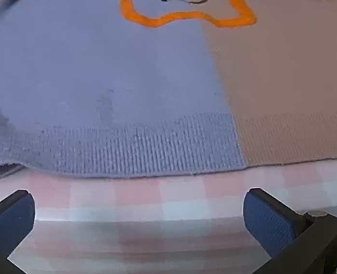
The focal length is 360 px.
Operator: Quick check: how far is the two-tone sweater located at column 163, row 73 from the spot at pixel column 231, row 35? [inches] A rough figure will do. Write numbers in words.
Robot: three inches
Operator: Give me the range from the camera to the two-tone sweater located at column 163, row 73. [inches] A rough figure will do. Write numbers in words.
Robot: ten inches
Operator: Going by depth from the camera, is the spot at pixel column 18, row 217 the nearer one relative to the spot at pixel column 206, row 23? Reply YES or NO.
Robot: YES
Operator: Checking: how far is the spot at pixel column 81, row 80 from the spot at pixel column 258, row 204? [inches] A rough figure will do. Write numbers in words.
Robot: seven inches
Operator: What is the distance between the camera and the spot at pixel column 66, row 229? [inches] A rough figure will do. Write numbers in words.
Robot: seven inches
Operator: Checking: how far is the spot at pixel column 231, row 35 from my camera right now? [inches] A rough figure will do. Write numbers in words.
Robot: twelve inches
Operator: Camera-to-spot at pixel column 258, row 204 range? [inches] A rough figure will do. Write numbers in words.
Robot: five inches
